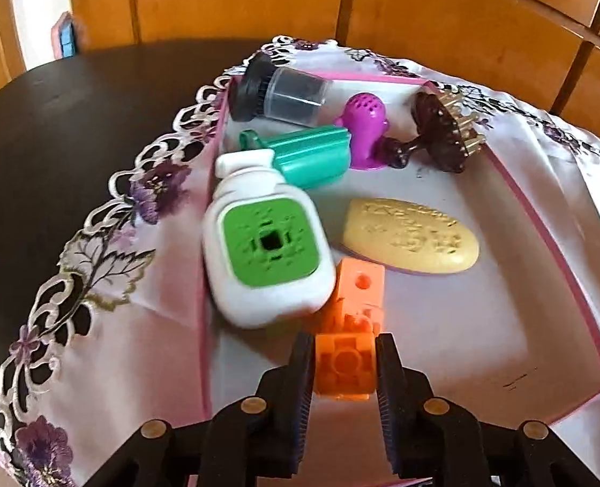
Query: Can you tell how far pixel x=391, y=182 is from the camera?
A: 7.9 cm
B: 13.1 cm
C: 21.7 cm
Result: C
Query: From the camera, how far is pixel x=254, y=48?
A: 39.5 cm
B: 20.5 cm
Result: A
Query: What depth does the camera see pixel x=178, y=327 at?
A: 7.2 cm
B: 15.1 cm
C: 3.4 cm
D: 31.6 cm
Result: B
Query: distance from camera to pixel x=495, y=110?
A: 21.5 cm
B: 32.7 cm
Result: B
